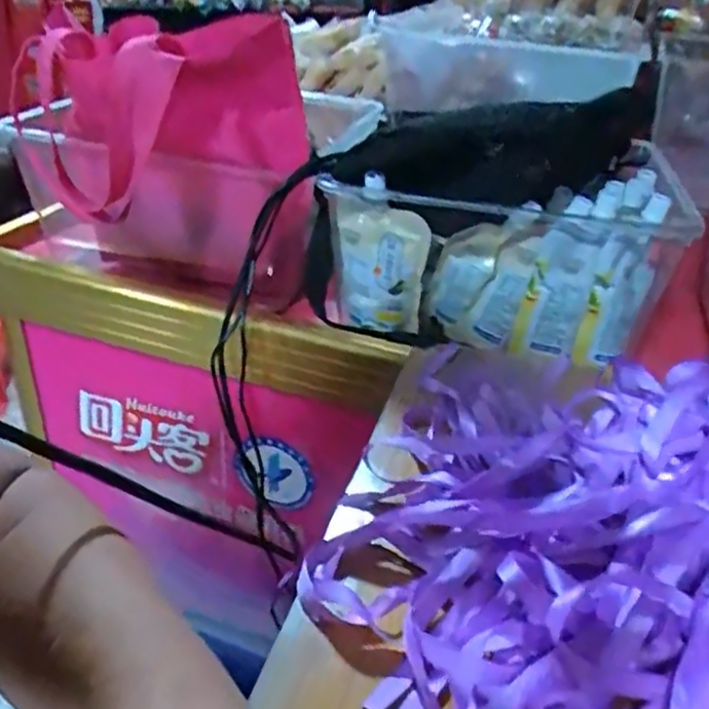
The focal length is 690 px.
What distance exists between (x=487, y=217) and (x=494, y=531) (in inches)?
11.64

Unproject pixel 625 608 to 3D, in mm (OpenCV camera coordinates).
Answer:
(114, 107, 290)

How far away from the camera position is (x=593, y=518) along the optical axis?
33.3cm

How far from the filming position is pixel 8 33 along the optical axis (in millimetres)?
2099

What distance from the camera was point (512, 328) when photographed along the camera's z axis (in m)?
0.593

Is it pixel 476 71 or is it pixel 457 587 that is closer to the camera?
pixel 457 587

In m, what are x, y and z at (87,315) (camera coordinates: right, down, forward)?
(-0.268, -0.039, 0.694)

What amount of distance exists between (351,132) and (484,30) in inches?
7.52

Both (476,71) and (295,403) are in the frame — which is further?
(476,71)

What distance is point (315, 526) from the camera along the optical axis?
69.8 centimetres

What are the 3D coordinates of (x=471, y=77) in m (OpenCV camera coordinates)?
(0.132, -0.314, 0.784)

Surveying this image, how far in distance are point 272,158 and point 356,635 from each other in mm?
405

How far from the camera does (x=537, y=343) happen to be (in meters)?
0.592

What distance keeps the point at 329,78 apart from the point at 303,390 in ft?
1.583

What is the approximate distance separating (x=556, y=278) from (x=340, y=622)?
1.150 feet

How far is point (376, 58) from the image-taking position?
86.3cm

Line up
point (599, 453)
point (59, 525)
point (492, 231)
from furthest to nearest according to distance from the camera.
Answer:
point (492, 231) → point (599, 453) → point (59, 525)

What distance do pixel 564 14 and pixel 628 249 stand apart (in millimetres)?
586

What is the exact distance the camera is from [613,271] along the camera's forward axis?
0.550 metres

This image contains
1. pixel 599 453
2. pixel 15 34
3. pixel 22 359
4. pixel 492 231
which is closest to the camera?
pixel 599 453

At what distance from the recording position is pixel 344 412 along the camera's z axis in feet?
2.003

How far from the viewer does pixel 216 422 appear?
2.301 ft

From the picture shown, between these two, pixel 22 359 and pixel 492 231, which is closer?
pixel 492 231
